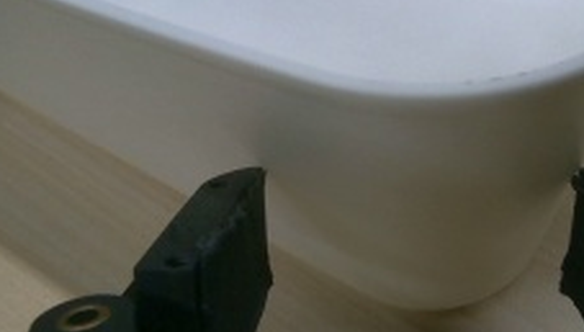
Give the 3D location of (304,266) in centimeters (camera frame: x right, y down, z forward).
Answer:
(0.4, 2.8, 15.6)

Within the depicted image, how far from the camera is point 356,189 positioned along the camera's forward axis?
0.09m

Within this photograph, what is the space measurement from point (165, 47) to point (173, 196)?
93 millimetres

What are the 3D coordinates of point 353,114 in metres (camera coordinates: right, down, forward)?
(0.008, -0.007, 0.075)

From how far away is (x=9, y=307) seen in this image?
0.17 metres

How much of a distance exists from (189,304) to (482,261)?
0.205 ft

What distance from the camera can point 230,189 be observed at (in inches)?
3.55

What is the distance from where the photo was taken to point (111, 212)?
0.18 m

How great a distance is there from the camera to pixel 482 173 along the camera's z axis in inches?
3.16

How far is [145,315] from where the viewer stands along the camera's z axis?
0.07m

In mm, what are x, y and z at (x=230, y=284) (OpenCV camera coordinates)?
(-8, 16, 79)

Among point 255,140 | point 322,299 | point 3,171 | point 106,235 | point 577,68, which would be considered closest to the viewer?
point 577,68

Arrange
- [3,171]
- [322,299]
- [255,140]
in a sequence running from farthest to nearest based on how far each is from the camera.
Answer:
[3,171], [322,299], [255,140]

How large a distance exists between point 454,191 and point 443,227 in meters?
0.01

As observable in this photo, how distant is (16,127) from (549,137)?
18.2 centimetres

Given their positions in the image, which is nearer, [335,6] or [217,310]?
[217,310]

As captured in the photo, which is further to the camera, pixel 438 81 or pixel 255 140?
pixel 438 81

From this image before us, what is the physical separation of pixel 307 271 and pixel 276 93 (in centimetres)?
8.5

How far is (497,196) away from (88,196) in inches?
5.34

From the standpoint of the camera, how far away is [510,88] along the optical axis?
0.07 metres

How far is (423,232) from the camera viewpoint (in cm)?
9.5

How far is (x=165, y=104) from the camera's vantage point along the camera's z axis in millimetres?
106
